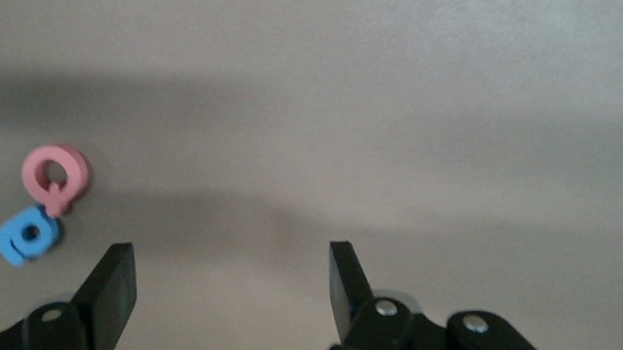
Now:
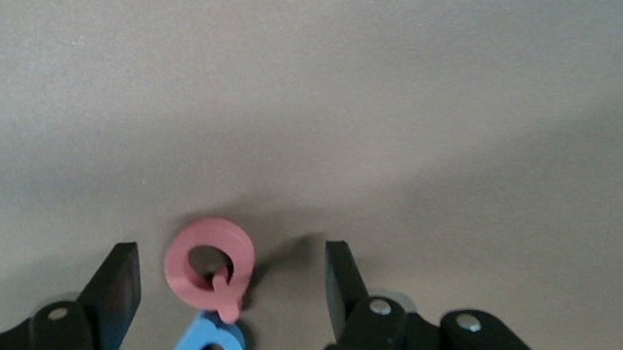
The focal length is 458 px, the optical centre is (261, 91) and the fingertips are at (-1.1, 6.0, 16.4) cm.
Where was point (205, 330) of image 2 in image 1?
[32, 215]
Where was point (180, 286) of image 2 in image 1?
[28, 180]
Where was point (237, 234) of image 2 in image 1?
[78, 162]
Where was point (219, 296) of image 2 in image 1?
[50, 196]
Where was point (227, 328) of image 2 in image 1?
[47, 219]
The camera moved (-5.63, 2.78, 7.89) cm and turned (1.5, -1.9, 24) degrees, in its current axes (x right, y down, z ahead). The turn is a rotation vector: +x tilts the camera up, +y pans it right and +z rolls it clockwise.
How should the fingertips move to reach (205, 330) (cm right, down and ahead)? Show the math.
Same point in image 1: (32, 215)
Lens distortion: small
Corrected for the turn = (32, 215) rotated by (-1.5, 1.9, -24) degrees = (120, 305)
Shift in x = 120 - 205 = -85 px
Pixels from centre = 120 - 261 = -141 px
Depth = (focal length · move right - pixels from centre · move ahead) / shift = (458 · (-5.63) - (-141) · 7.89) / (-85) = (-2578.54 - (-1112.49)) / (-85) = -1466.05 / (-85) = 17.2 cm
Right of the camera = (x - centre x) · depth / focal length = (205 - 261) · 17.2 / 458 = -2.1 cm
Down from the camera = (y - centre y) · depth / focal length = (330 - 91) · 17.2 / 458 = 9.0 cm
Offset = (right, down, depth) - fingertips = (-2.1, 9.0, 17.2) - (-1.1, 6.0, 16.4) = (-1.0, 3.0, 0.8) cm
Between the fingers? no
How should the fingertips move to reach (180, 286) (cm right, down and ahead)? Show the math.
Same point in image 1: (28, 180)
Lens distortion: small
Corrected for the turn = (28, 180) rotated by (-1.5, 1.9, -24) degrees = (103, 274)
Shift in x = 103 - 180 = -77 px
Pixels from centre = 103 - 261 = -158 px
Depth = (focal length · move right - pixels from centre · move ahead) / shift = (458 · (-5.63) - (-158) · 7.89) / (-77) = (-2578.54 - (-1246.62)) / (-77) = -1331.92 / (-77) = 17.3 cm
Right of the camera = (x - centre x) · depth / focal length = (180 - 261) · 17.3 / 458 = -3.1 cm
Down from the camera = (y - centre y) · depth / focal length = (286 - 91) · 17.3 / 458 = 7.4 cm
Offset = (right, down, depth) - fingertips = (-3.1, 7.4, 17.3) - (-1.1, 6.0, 16.4) = (-2.0, 1.4, 0.9) cm
Between the fingers? maybe
